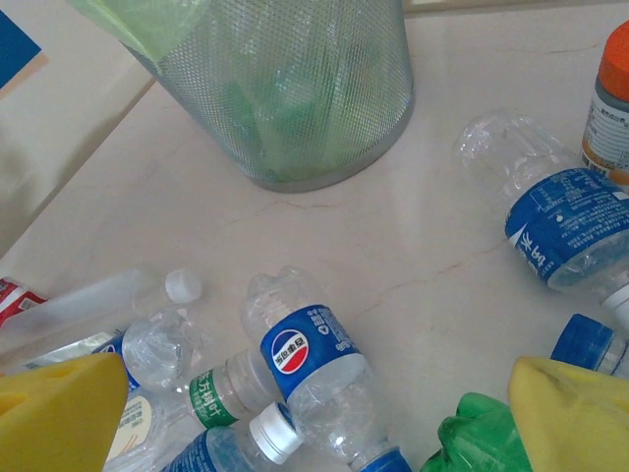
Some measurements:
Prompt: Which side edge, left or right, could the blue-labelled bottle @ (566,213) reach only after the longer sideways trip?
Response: Left.

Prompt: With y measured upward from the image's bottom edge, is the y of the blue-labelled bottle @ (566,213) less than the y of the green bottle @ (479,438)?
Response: No.

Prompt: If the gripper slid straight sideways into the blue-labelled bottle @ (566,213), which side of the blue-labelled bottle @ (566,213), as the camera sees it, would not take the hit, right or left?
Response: Right.

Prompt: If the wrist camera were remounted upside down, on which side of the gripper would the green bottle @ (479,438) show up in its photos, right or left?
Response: Left.

